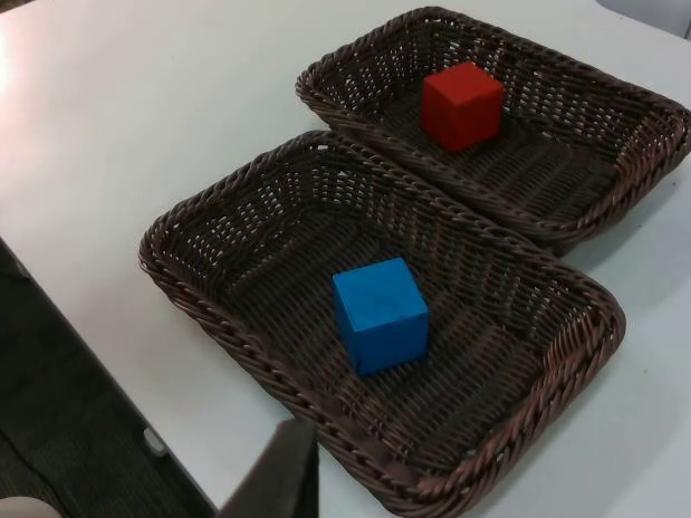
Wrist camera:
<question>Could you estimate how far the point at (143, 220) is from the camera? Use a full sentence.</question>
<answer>The distance from the camera to the point at (143, 220) is 23.0 inches.</answer>
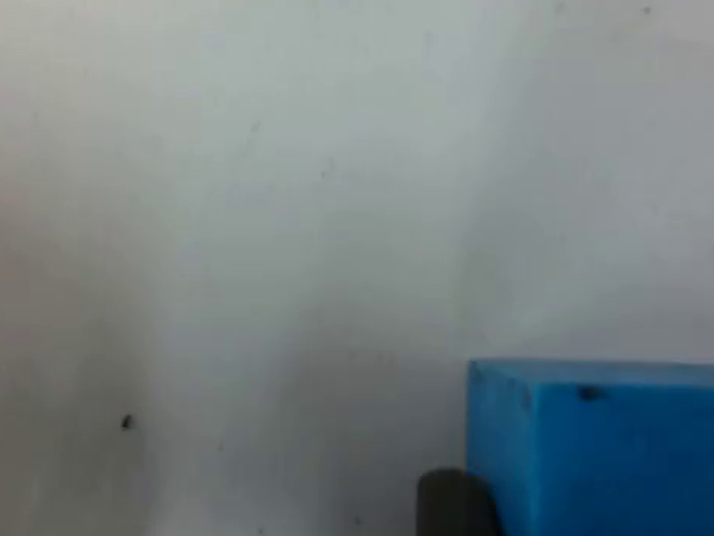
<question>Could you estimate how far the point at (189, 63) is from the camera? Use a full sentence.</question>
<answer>The distance from the camera to the point at (189, 63) is 5.5 inches.</answer>
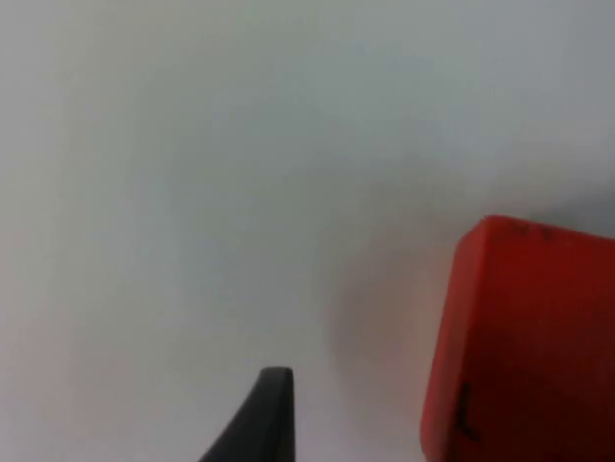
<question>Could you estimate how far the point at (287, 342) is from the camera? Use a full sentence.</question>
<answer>The distance from the camera to the point at (287, 342) is 6.4 inches.</answer>
